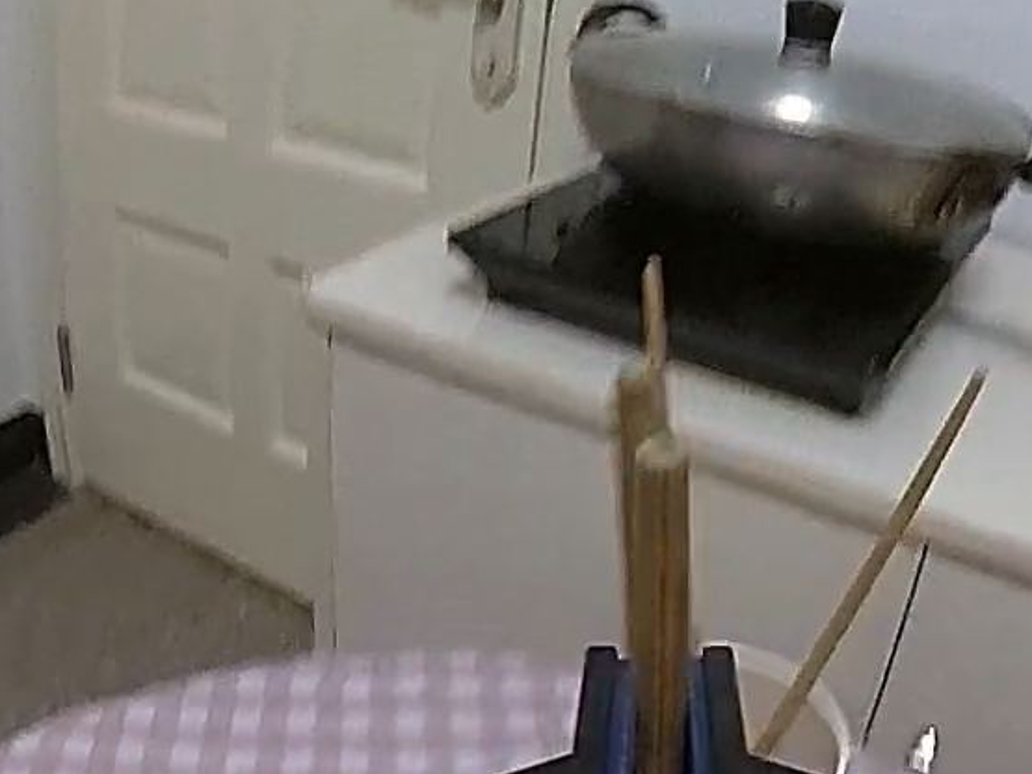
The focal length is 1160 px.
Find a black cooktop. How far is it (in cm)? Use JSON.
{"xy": [791, 319], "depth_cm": 65.9}
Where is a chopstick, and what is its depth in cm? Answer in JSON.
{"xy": [811, 689], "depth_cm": 36.9}
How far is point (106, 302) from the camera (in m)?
1.554
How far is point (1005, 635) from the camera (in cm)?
56.7
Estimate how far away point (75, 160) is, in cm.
148.0
